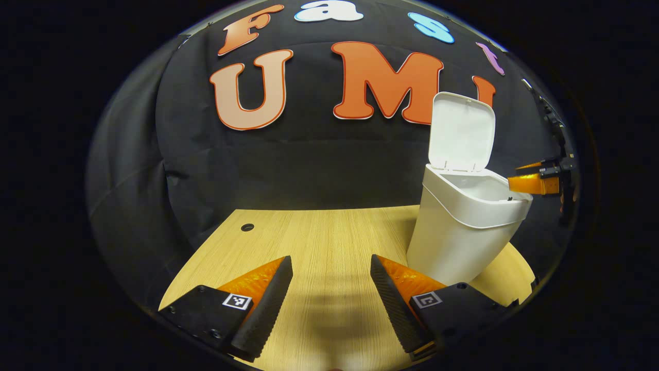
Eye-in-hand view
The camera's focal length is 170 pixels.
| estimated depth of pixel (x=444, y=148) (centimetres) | 29.4 |
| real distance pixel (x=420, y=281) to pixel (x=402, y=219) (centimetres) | 53.4 |
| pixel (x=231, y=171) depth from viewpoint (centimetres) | 52.0 |
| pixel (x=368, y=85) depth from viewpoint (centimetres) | 37.4 |
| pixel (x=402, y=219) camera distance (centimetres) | 57.2 |
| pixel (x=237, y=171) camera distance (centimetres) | 52.3 |
